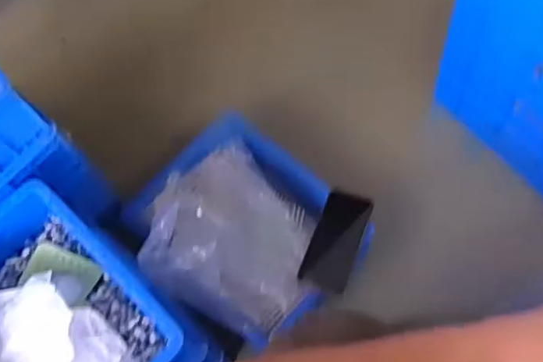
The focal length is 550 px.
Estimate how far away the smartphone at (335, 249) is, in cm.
89.3
